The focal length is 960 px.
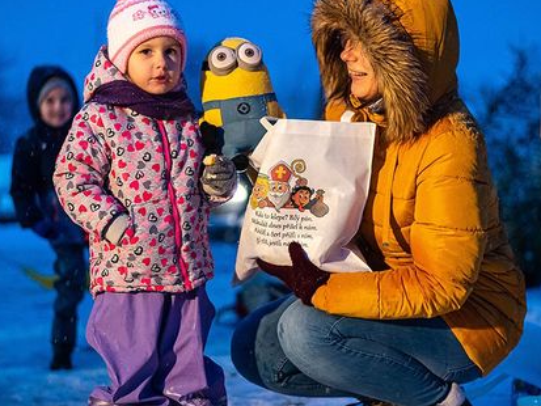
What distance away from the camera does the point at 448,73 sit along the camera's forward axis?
2875 mm

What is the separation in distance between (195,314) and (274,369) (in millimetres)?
383

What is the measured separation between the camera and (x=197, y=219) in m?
2.91

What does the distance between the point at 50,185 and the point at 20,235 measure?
13.6 m

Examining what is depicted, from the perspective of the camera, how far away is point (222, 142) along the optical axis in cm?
300

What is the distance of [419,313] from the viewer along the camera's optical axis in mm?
2726

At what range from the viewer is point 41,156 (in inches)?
199

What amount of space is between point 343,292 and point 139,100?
2.70ft

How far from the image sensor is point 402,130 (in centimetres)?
281

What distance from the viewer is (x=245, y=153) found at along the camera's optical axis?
119 inches

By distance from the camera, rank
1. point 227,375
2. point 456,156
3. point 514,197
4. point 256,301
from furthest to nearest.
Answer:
point 514,197 → point 256,301 → point 227,375 → point 456,156

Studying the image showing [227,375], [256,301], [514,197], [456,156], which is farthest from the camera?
[514,197]

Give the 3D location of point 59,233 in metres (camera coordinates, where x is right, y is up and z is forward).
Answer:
(-1.14, -0.17, 5.20)

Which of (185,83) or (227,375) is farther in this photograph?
(227,375)

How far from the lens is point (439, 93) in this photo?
9.42 feet

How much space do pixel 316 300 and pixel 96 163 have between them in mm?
758

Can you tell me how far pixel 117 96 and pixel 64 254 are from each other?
262 centimetres

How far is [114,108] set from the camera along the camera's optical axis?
2856 mm

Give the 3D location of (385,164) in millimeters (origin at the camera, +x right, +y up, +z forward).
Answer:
(347, 116, 2904)

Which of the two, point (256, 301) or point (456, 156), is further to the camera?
point (256, 301)

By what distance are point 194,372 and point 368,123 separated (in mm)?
906

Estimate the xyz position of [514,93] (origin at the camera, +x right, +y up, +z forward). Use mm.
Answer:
(2358, 1058, 9361)

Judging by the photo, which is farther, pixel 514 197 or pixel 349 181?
pixel 514 197
